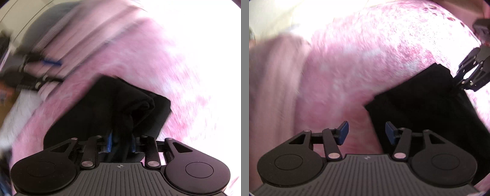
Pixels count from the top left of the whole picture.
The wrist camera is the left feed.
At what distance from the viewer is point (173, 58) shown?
0.271m

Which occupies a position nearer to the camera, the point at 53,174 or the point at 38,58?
the point at 53,174

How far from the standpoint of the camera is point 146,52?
0.345 meters

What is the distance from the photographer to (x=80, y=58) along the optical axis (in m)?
0.481

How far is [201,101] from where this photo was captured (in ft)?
0.602

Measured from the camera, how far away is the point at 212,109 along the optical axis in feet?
0.545

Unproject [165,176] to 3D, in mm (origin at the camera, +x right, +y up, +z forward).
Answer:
(24, -37, 45)

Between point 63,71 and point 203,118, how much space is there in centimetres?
56.8

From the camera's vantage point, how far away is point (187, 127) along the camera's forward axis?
17.8cm

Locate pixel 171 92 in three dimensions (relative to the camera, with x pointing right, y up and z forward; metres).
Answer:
(0.119, 0.027, 0.228)

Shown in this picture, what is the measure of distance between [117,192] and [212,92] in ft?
0.831

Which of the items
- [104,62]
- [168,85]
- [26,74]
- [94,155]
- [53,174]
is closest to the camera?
[53,174]

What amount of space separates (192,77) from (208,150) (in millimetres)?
166

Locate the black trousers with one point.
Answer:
(120, 108)

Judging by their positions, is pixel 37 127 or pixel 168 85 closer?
pixel 168 85

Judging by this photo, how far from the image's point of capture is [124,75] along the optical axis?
342 millimetres

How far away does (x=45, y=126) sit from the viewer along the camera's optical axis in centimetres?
45.9

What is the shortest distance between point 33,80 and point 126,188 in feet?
0.710

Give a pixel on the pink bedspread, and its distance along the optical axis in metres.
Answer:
[150, 60], 0.314 metres
